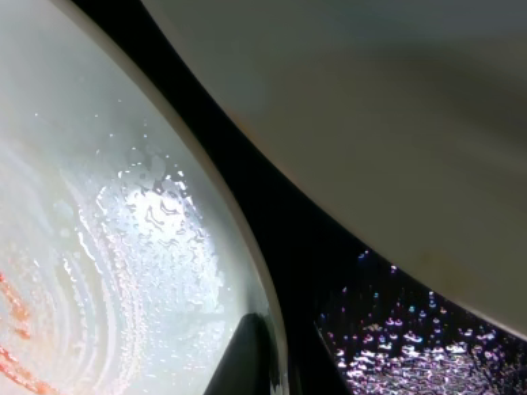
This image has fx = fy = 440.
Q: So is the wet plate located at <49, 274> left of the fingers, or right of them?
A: left
